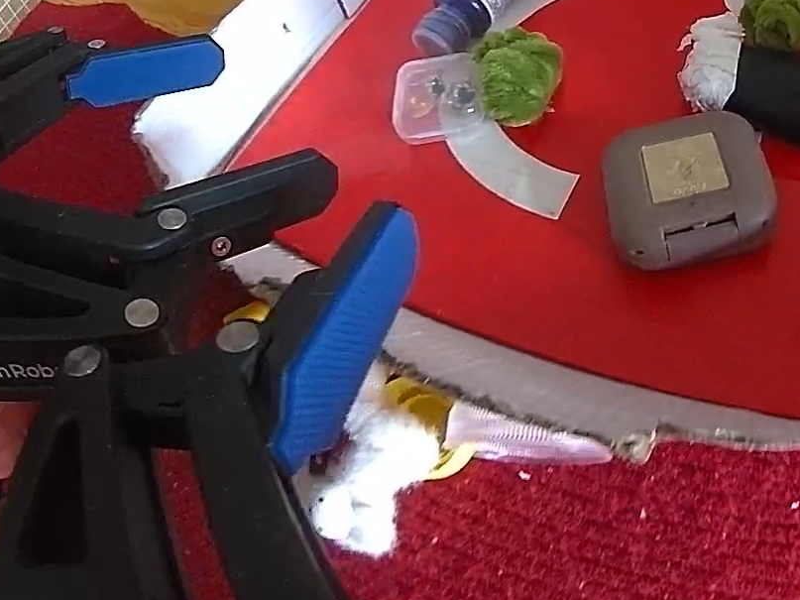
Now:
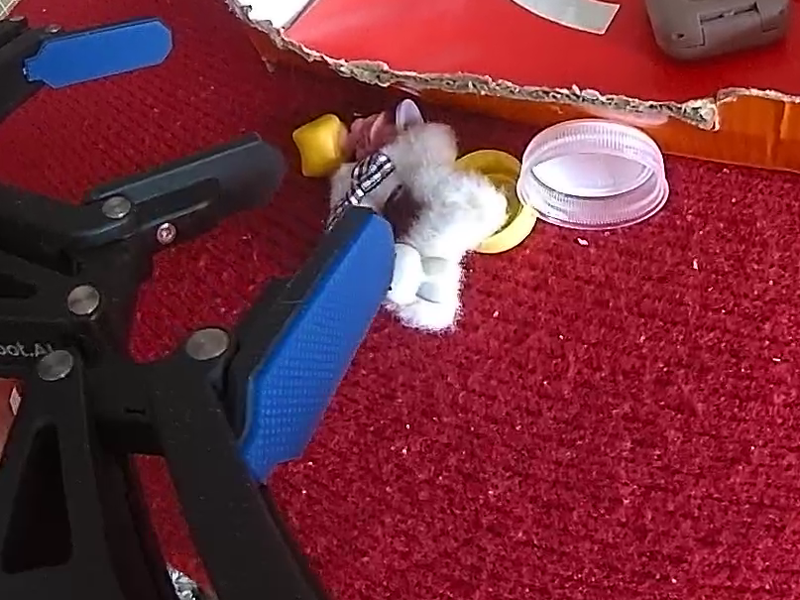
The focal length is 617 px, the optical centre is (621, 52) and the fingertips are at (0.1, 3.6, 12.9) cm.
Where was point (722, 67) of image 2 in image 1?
[690, 281]
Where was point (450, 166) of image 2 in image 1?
[376, 401]
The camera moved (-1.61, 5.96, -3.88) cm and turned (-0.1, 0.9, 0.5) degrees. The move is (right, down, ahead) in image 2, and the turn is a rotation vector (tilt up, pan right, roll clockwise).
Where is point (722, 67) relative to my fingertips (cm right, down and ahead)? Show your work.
Same point in image 1: (690, 281)
Lens distortion: small
Corrected for the turn = (690, 281) rotated by (0.1, -0.9, -0.5) degrees = (682, 279)
Disparity in y = 279 - 67 = 212 px
Pixels from centre = 279 - 52 = 227 px
Depth = (focal length · move down - pixels from centre · move ahead) / disparity = (617 · 5.96 - 227 · (-3.88)) / 212 = (3677.32 - (-880.76)) / 212 = 4558.08 / 212 = 21.5 cm
Right of the camera = (x - centre x) · depth / focal length = (722 - 621) · 21.5 / 617 = 3.5 cm
Down from the camera = (y - centre y) · depth / focal length = (67 - 52) · 21.5 / 617 = 0.5 cm
Offset = (right, down, depth) - fingertips = (3.5, 0.5, 21.5) - (0.1, 3.6, 12.9) = (3.4, -3.1, 8.6) cm
Between the fingers? no
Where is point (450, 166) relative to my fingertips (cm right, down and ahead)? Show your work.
Same point in image 1: (376, 401)
Lens distortion: too large to triangulate
Depth by eye ≈ 17.3 cm
Right of the camera ≈ -5.0 cm
Down from the camera ≈ 3.3 cm
Offset = (right, down, depth) - fingertips = (-5.0, 3.3, 17.3) - (0.1, 3.6, 12.9) = (-5.1, -0.3, 4.4) cm
Between the fingers? no
